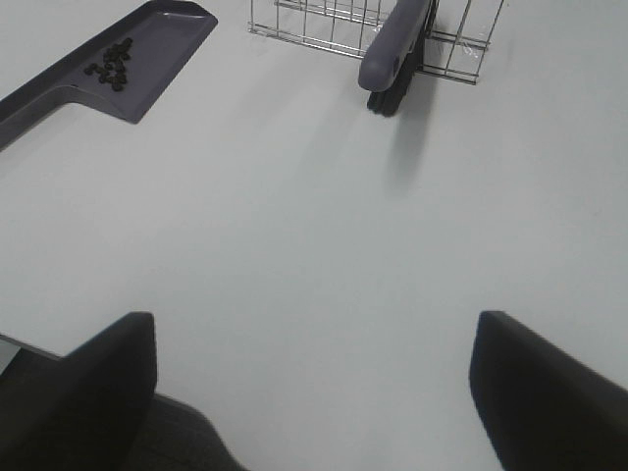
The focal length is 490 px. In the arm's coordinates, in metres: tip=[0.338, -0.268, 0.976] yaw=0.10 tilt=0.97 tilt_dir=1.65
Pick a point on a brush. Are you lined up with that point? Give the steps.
Brush: at (396, 43)
Where the gripper would land if lowered straight down: below the image
Error right in the image ≈ 0.079 m
Error up in the image ≈ 0.317 m
Image right, in the arm's axes = (cos(yaw), sin(yaw)) = (cos(0.10), sin(0.10)) = (0.995, 0.100)
Image up, in the arm's axes = (-sin(yaw), cos(yaw)) = (-0.100, 0.995)
Move = error right * image right + error up * image up = 0.079 * (0.995, 0.100) + 0.317 * (-0.100, 0.995) = (0.047, 0.323) m
Target = tip + move = (0.338, -0.268) + (0.047, 0.323) = (0.385, 0.055) m
Distance to move = sqrt(0.047^2 + 0.323^2) = 0.326 m
Lined up (within 0.02 m)? 0.326 >= 0.02, so no
